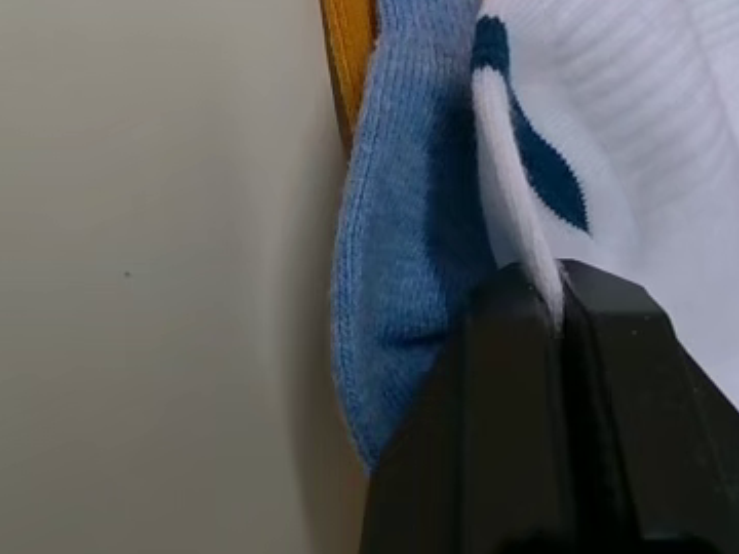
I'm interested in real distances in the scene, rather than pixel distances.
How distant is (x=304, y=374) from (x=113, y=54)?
0.149 feet

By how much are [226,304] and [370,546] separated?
4.7 centimetres

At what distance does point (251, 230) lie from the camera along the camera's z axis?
104mm

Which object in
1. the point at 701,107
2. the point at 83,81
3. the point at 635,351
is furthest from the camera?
the point at 701,107

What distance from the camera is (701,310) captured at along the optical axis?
0.405ft

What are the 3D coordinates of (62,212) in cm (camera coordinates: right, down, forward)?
(-3.3, -0.7, 9.2)

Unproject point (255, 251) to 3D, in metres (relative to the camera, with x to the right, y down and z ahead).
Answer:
(-0.014, -0.003, 0.104)

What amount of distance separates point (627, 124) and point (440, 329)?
0.042 meters

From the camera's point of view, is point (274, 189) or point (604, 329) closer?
point (604, 329)

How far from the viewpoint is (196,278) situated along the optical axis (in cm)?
10.0

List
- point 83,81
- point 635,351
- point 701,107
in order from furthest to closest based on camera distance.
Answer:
point 701,107, point 83,81, point 635,351

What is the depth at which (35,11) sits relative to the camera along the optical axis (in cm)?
9.1

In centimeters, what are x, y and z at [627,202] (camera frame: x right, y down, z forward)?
(3.8, -1.1, 11.6)

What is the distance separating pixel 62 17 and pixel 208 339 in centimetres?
4.0

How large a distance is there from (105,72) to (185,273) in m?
0.025

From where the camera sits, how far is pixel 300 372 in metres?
0.107

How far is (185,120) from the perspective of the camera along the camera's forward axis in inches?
3.93

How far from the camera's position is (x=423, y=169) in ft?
0.337

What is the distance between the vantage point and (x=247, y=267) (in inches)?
4.07

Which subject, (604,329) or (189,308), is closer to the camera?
(604,329)

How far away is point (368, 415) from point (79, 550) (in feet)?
0.109

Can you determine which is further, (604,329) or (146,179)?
(146,179)

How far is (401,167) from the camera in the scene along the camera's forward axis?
0.100m
